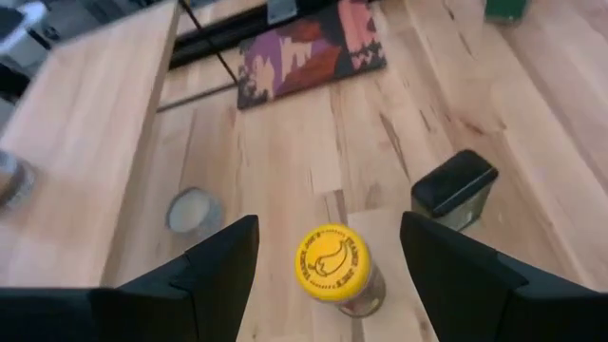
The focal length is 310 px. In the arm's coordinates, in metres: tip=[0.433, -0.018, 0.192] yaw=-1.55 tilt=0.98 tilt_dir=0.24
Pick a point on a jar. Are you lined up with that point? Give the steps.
Jar: at (338, 275)
Spot straight below the gripper: (387, 318)
Gap right in the picture ≈ -0.018 m
Gap up in the picture ≈ 0.008 m
Picture right, in the arm's axes = (cos(yaw), sin(yaw)) = (cos(-1.55), sin(-1.55)) = (0.021, -1.000)
Picture up, in the arm's axes = (-sin(yaw), cos(yaw)) = (1.000, 0.021)
Move = gap right * picture right + gap up * picture up = -0.018 * (0.021, -1.000) + 0.008 * (1.000, 0.021) = (0.008, 0.018) m
Goal = tip + move = (0.433, -0.018) + (0.008, 0.018) = (0.441, 0.000) m
Length of the move = sqrt(0.008^2 + 0.018^2) = 0.01970 m
Lined up (within 0.02 m)? 0.01970 < 0.02, so yes
